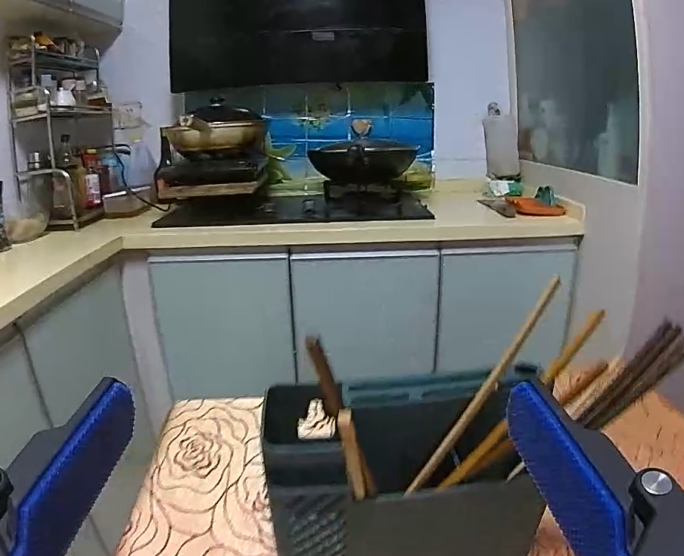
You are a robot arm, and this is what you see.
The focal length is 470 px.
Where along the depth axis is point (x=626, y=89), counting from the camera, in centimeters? 82.4 centimeters
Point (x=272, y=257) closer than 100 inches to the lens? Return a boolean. true
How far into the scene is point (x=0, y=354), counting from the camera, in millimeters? 620 millimeters
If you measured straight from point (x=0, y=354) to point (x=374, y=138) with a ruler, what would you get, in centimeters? 131.0 centimeters
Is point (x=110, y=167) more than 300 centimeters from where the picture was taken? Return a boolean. false
